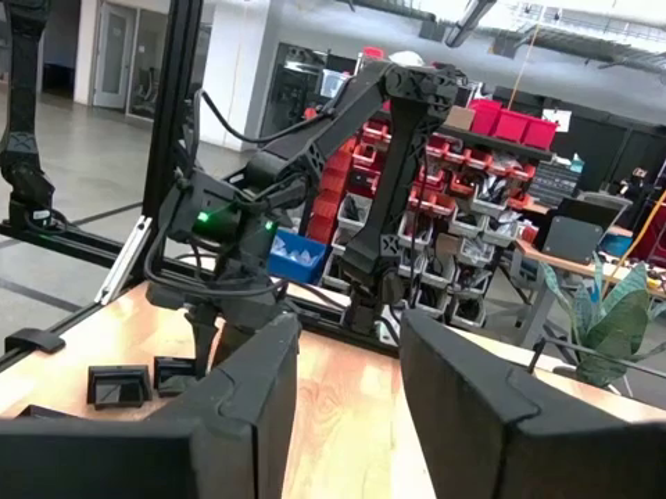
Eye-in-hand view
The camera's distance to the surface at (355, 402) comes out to 0.6m.
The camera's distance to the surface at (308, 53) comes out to 4.9m.
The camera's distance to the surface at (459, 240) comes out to 2.3m.
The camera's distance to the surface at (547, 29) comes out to 4.5m.
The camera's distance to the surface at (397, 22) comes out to 4.9m.
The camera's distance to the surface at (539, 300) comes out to 2.7m.
